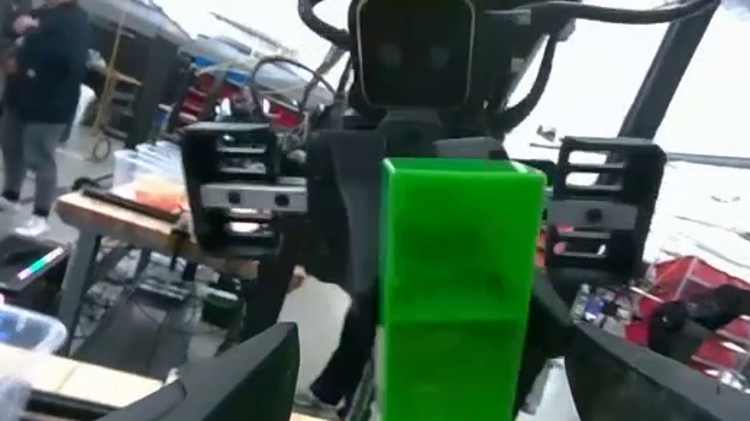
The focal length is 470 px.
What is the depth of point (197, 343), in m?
2.303
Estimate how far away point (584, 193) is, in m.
0.180
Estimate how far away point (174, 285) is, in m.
2.628
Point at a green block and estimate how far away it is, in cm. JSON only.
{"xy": [464, 203], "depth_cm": 9.1}
